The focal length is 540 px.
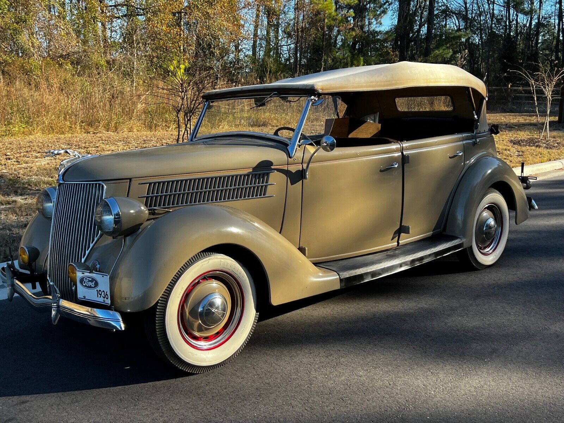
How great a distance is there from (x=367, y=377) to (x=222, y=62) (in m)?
13.4

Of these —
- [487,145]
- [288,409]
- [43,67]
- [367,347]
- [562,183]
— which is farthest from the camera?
[43,67]

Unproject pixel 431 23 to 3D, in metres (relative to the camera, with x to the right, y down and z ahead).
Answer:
(8.24, -10.40, 29.56)

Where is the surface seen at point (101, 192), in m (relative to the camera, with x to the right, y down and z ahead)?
(-1.04, -0.11, 3.10)

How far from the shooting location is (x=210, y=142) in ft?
13.5

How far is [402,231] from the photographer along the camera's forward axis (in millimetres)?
4371

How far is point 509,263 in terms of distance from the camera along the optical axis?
497cm

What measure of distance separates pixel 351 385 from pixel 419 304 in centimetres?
133

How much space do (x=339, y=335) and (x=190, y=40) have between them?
58.8 ft

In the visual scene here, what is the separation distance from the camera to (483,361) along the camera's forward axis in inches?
123

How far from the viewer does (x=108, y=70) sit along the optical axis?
16609mm

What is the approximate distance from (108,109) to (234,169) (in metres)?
11.2

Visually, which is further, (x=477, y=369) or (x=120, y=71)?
(x=120, y=71)

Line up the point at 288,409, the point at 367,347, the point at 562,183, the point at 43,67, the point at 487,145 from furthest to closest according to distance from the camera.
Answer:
the point at 43,67
the point at 562,183
the point at 487,145
the point at 367,347
the point at 288,409

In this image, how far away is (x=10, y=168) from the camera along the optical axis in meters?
8.51

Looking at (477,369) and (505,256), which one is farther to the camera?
(505,256)

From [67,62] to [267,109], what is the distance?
14457 millimetres

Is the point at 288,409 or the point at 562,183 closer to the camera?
the point at 288,409

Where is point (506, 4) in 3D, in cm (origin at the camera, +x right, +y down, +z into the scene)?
(1622, -1499, 3875)

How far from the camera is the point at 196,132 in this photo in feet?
14.9

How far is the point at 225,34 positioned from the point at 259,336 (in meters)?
18.6

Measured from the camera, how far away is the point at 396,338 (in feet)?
11.3

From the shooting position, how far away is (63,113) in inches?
511
